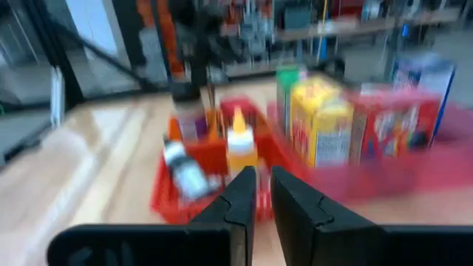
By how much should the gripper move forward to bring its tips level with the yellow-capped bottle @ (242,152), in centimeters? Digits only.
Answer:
13.0
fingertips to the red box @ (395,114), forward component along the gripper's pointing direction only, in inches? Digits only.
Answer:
5.2
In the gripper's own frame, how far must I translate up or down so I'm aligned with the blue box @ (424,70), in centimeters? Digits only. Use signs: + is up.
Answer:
+2.6
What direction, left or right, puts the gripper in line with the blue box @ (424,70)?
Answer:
right
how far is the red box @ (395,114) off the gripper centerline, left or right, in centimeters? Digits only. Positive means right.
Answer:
+14.4
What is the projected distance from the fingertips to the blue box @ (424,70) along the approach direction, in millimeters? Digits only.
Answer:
220
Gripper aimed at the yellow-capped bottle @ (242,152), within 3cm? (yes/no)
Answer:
No.
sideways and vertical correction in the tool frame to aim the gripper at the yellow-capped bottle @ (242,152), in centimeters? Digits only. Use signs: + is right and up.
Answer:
(-0.7, -4.8)
